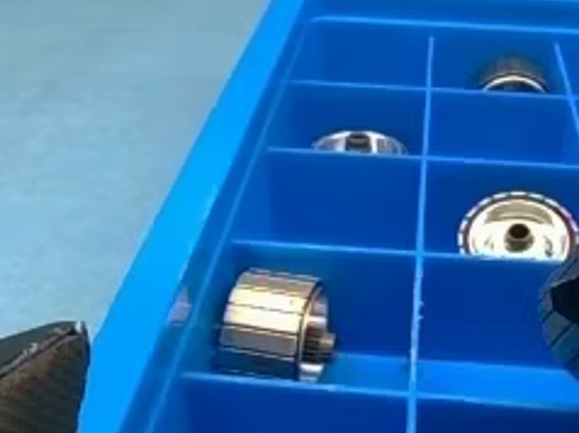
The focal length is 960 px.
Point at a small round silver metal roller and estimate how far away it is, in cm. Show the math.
Position in the image: (529, 227)
Edges: (461, 226), (575, 226)
Size in the image = 575 - 461 = 114 px
Physical size: about 3.2 cm
Depth = focal length * physical size / size in the image = 960 * 3.2 / 114 = 26.9 cm
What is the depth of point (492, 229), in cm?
27.3
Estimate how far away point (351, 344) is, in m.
0.26
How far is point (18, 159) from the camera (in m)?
0.39
